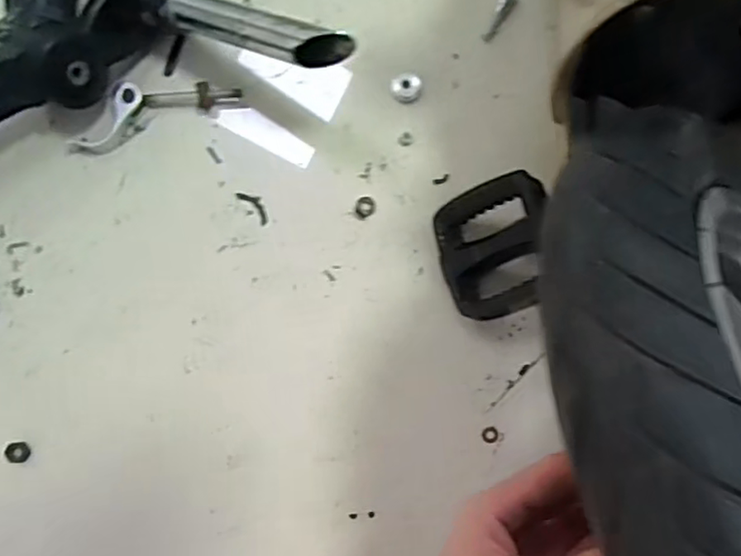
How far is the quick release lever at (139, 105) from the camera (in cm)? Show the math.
Edge pixels: (72, 151), (240, 89)
True span ≈ 11.4 cm
Span in pixels = √((240 - 72)² + (151 - 89)²) = 179 px
Focal length ≈ 620 px
Distance from the camera = focal length · true span / span in pixels = 620 · 11.4 / 179 = 39.5 cm
